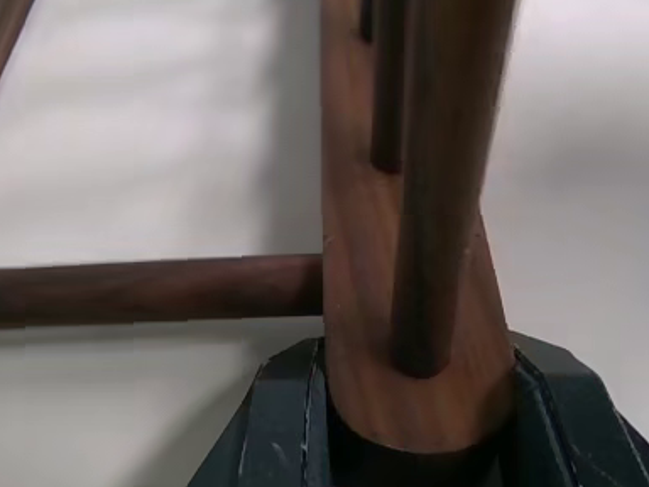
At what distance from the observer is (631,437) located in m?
0.07

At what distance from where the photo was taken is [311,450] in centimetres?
7.0

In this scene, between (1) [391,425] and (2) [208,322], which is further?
(2) [208,322]

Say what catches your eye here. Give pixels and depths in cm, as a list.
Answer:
- wooden dish rack (409,345): 7.8 cm

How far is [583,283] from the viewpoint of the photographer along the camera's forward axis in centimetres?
11.5

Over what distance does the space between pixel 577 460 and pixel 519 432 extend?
12mm

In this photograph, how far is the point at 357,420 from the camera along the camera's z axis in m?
0.08

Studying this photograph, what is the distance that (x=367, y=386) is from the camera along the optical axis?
0.08 m

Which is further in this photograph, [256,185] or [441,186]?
[256,185]

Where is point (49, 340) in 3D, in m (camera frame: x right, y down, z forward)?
(-0.046, 0.016, 0.112)

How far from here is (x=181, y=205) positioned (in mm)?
132

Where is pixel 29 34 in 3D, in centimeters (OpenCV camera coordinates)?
(-7.6, -5.3, 17.8)

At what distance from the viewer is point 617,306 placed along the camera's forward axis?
0.364 ft

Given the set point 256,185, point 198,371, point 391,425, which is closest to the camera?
point 391,425

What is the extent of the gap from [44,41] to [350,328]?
13.2 centimetres

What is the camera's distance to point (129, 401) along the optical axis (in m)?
0.10

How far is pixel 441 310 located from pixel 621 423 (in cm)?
2.3

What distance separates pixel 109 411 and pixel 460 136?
0.07m
